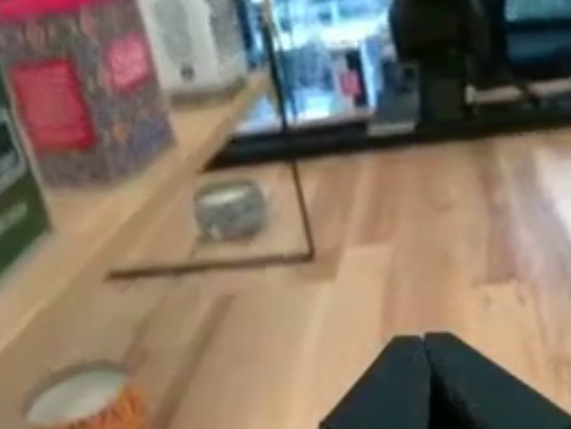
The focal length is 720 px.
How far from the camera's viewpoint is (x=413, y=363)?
0.092m

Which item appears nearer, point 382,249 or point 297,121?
point 382,249

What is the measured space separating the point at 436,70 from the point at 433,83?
0.044ft

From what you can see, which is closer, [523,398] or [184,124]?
[523,398]

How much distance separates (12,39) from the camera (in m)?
0.302

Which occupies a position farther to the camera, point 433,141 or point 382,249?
point 433,141

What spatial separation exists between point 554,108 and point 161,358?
0.493 metres

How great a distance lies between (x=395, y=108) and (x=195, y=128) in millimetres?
485

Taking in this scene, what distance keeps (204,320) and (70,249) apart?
25.1 centimetres

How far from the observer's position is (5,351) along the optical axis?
0.204m

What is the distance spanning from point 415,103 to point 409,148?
0.285 ft

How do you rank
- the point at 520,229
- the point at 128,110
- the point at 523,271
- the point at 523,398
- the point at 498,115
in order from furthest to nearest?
the point at 498,115
the point at 520,229
the point at 523,271
the point at 128,110
the point at 523,398

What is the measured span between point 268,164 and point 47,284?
57.6 cm

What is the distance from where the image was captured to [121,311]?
54.3 cm

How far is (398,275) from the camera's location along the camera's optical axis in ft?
1.664

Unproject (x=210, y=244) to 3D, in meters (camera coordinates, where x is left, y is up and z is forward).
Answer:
(0.063, -0.026, 0.627)

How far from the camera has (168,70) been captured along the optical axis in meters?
0.434

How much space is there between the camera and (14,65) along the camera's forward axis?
0.307 metres

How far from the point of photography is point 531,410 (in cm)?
7.7

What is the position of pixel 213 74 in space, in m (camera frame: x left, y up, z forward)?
(0.041, 0.081, 0.432)

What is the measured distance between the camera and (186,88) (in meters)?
0.436

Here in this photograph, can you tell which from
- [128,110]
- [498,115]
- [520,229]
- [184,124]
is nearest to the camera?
[128,110]

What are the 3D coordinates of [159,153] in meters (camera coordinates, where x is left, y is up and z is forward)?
(0.059, 0.029, 0.350)
